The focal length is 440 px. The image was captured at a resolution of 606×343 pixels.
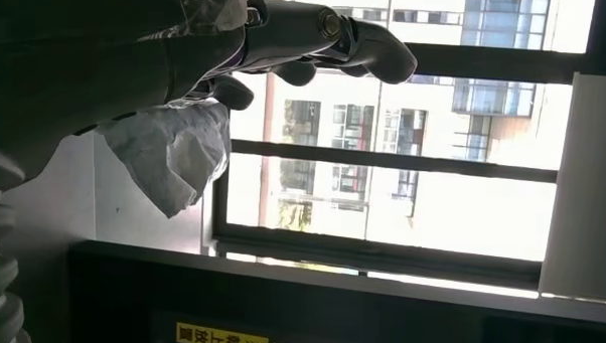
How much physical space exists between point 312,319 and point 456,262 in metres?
2.224

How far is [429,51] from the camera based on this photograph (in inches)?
92.25

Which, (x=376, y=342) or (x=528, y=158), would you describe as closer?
(x=376, y=342)

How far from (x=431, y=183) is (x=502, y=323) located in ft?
7.149

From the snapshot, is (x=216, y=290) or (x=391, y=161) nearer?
(x=216, y=290)

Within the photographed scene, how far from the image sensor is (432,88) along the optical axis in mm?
2430

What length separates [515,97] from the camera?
7.664ft

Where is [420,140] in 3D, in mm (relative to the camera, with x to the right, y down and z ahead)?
(661, -175, 2461)

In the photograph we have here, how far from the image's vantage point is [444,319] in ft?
1.235

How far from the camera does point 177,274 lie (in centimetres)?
42.0

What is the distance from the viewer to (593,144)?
194.4 centimetres

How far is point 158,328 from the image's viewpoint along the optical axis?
430 mm

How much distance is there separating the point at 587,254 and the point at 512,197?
0.516 m

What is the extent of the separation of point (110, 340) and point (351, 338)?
0.251 meters

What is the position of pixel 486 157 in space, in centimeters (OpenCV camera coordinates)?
(101.0, -7.7, 239.1)

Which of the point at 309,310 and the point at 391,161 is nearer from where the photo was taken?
the point at 309,310

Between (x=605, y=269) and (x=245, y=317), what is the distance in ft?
6.861

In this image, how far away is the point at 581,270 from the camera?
1.944m

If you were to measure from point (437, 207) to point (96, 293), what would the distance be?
2.261 m

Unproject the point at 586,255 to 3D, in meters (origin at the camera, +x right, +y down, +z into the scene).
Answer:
(1.281, 0.383, 1.938)

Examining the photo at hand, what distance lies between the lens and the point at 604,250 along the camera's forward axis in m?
1.922
